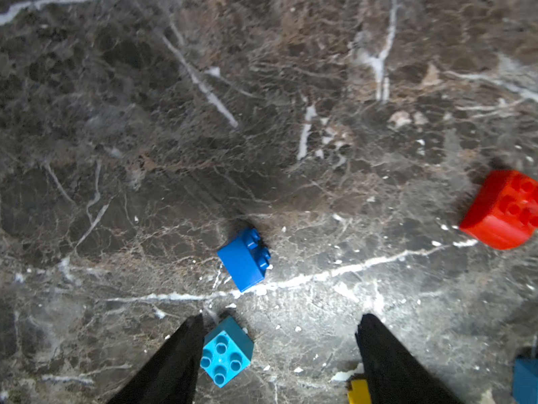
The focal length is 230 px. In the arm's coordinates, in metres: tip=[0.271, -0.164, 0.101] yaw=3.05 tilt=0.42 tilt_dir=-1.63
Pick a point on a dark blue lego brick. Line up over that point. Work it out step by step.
Dark blue lego brick: pixel (243, 256)
Going straight down, the gripper lands at: (279, 257)
Gap right in the picture ≈ -0.023 m
Gap up in the picture ≈ 0.011 m
Picture right, in the arm's axes = (cos(yaw), sin(yaw)) = (cos(3.05), sin(3.05)) = (-0.996, 0.091)
Picture up, in the arm's axes = (-sin(yaw), cos(yaw)) = (-0.091, -0.996)
Move = gap right × picture right + gap up × picture up = -0.023 × (-0.996, 0.091) + 0.011 × (-0.091, -0.996) = (0.022, -0.013) m
New position = tip + move = (0.271, -0.164) + (0.022, -0.013) = (0.293, -0.177) m
Distance to move = √(0.022² + (-0.013)²) = 0.026 m
Already lined up (within 0.02 m)? 0.026 ≥ 0.02, so no
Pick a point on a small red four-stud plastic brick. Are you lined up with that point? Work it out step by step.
Small red four-stud plastic brick: pixel (503, 217)
Going straight down, the gripper lands at: (279, 257)
Gap right in the picture ≈ 0.154 m
Gap up in the picture ≈ 0.033 m
Picture right, in the arm's axes = (cos(yaw), sin(yaw)) = (cos(3.05), sin(3.05)) = (-0.996, 0.091)
Picture up, in the arm's axes = (-sin(yaw), cos(yaw)) = (-0.091, -0.996)
Move = gap right × picture right + gap up × picture up = 0.154 × (-0.996, 0.091) + 0.033 × (-0.091, -0.996) = (-0.156, -0.019) m
New position = tip + move = (0.271, -0.164) + (-0.156, -0.019) = (0.115, -0.183) m
Distance to move = √((-0.156)² + (-0.019)²) = 0.157 m
Lined up (within 0.02 m)? 0.157 ≥ 0.02, so no
